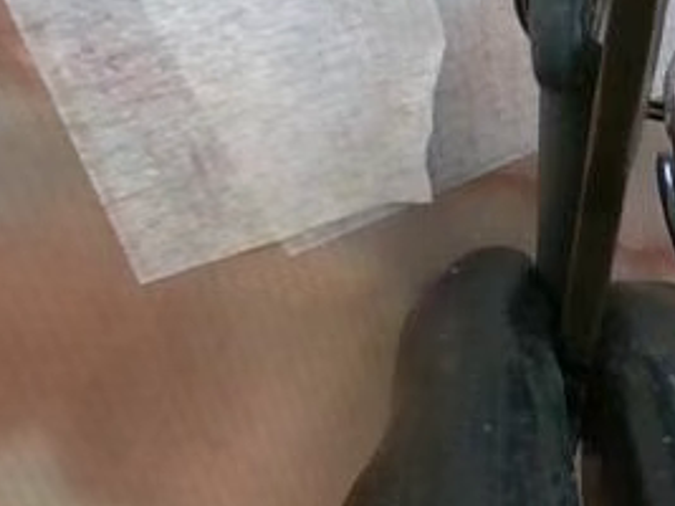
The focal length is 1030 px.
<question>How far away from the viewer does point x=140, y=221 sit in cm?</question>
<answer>10.3 cm</answer>
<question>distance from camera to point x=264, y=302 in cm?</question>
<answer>11.0 cm</answer>
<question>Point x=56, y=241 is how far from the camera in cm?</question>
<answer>10.1 cm</answer>
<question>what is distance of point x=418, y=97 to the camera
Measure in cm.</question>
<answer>10.6 cm</answer>
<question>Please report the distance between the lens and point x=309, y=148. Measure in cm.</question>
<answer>10.4 cm</answer>
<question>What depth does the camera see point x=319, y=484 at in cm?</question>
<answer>12.3 cm</answer>
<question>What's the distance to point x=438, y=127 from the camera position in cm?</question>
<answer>10.7 cm</answer>
